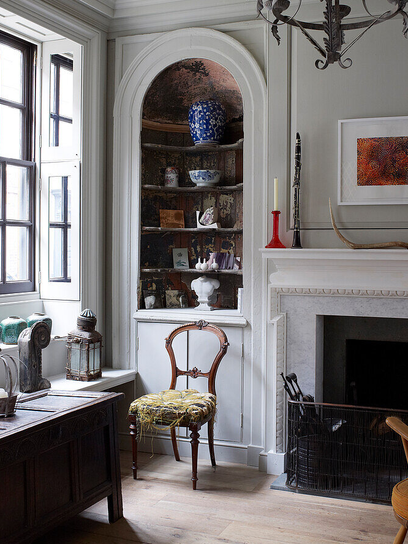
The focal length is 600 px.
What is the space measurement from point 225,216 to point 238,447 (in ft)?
5.74

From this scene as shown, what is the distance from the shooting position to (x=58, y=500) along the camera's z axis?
9.65 ft

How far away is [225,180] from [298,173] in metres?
1.03

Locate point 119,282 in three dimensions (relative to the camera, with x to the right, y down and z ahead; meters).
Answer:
(-0.64, 0.08, 4.57)

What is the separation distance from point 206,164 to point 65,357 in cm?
187

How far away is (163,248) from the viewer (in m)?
4.81

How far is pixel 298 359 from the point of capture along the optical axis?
3958mm

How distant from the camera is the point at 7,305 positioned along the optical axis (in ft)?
13.7

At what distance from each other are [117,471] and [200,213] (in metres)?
2.18

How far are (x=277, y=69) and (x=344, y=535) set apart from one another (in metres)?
2.85

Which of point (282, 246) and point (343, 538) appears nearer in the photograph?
point (343, 538)

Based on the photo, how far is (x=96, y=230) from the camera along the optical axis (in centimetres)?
449

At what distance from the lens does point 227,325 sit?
4.26 m

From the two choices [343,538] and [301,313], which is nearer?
[343,538]

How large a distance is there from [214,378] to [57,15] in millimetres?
2677

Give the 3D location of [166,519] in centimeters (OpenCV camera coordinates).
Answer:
(-20, 135, 334)

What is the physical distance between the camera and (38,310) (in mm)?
4440

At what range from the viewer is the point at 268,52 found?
4.03 meters

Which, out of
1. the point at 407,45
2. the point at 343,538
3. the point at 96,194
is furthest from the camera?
the point at 96,194

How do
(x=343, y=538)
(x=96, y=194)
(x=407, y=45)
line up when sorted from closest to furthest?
(x=343, y=538) → (x=407, y=45) → (x=96, y=194)

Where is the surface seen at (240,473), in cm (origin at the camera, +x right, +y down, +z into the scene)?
(24, 134, 405)

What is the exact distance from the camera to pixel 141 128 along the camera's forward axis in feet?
15.0

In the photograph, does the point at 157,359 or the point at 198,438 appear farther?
the point at 157,359
